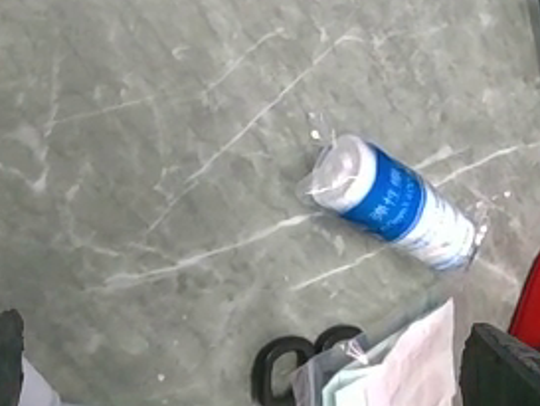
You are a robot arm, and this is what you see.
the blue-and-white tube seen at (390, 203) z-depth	31.7 centimetres
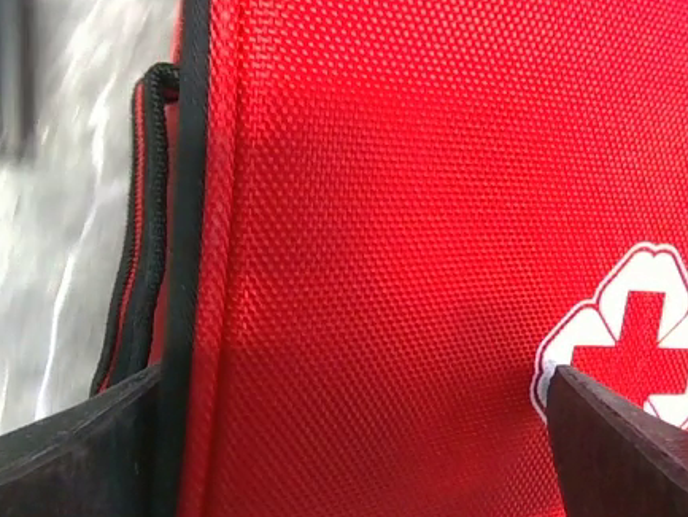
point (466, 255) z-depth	13.4 centimetres
